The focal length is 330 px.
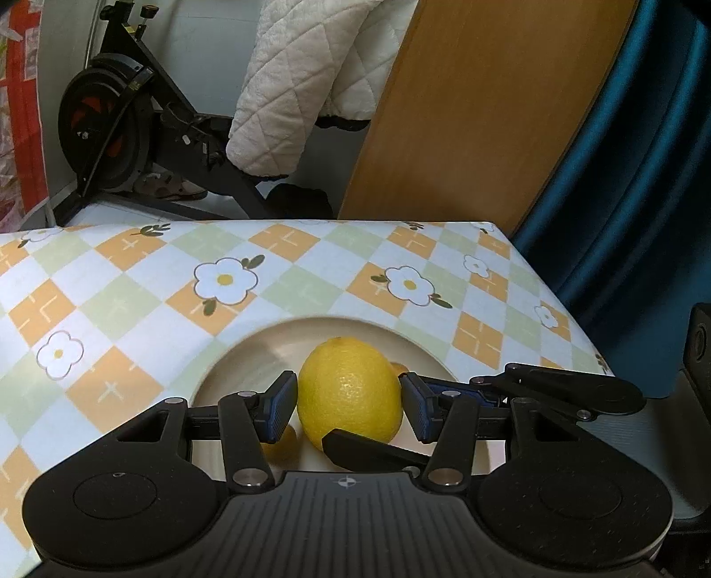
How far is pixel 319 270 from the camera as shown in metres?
0.313

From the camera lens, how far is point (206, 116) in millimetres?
609

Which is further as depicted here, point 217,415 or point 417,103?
point 417,103

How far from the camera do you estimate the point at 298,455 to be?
18.5cm

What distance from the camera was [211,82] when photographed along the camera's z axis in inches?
35.58

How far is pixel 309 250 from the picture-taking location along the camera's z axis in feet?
1.078

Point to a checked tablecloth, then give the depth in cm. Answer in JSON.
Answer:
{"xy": [133, 285], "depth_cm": 23.6}

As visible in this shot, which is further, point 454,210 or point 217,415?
point 454,210

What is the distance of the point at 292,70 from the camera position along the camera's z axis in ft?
1.591

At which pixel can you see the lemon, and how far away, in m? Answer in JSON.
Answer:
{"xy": [350, 395], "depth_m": 0.145}

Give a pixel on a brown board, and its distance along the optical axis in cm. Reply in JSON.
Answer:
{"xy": [480, 111], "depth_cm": 40.9}

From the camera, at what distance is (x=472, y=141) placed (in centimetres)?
44.6

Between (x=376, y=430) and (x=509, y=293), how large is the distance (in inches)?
12.42

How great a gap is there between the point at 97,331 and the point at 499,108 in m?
0.556

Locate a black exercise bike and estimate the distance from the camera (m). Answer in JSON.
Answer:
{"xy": [120, 134], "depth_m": 0.748}

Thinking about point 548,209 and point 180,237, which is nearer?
point 180,237

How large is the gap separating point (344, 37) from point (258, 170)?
31.6cm

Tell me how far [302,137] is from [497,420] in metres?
0.644

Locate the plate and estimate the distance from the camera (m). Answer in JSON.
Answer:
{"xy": [249, 360], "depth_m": 0.209}

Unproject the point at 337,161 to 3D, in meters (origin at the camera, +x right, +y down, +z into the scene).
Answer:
(-0.033, -0.479, 1.072)

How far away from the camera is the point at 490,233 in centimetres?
49.4

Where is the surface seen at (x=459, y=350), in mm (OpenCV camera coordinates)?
(103, 45, 293)

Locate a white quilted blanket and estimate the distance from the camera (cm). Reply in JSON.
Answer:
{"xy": [302, 89], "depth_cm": 51.1}
